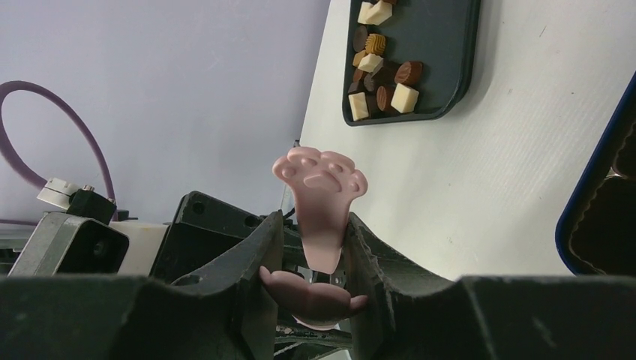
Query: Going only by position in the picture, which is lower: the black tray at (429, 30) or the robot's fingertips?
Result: The robot's fingertips.
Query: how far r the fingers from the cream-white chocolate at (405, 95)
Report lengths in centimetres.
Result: 24.9 cm.
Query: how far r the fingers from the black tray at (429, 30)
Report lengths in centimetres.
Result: 28.9 cm.
